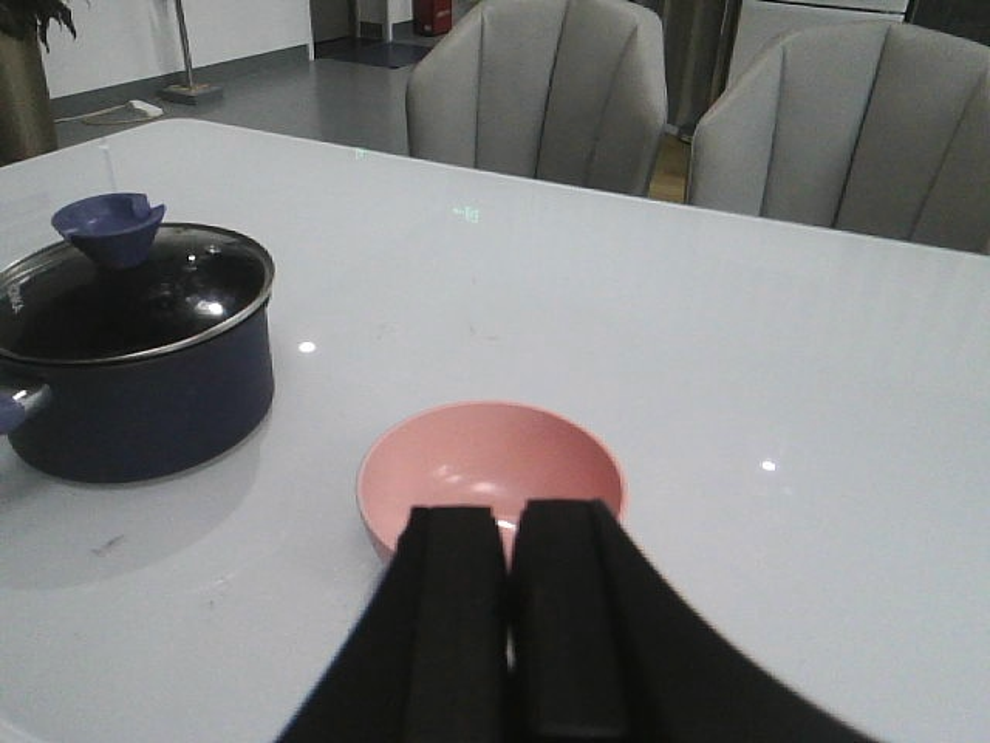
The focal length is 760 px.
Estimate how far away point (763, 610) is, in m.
0.39
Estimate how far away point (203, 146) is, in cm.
101.9
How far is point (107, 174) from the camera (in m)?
0.91
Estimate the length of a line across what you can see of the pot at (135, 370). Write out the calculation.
Real size: about 12.6 cm
Opposite edges: (136, 267), (136, 479)
Size in the image = 479 - 267 = 212 px
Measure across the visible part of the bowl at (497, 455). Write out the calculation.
Real size: about 13.2 cm
Opposite edges: (357, 482), (620, 475)
Size in the image = sqrt((620 - 357)^2 + (482 - 475)^2) = 263 px
